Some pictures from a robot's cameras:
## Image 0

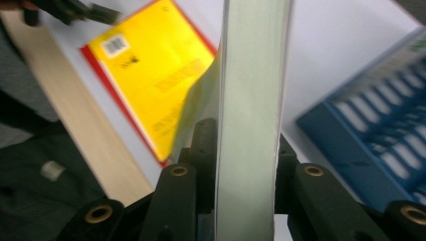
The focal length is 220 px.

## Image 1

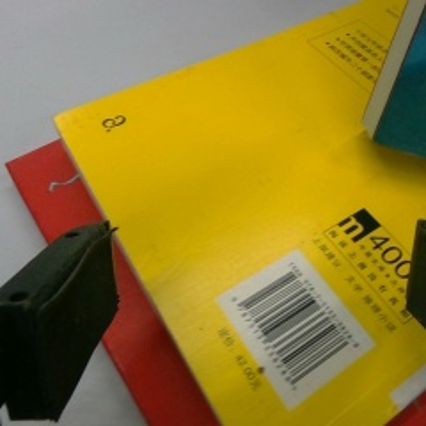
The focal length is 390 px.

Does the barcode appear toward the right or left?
Right.
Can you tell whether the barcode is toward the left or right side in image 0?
Left.
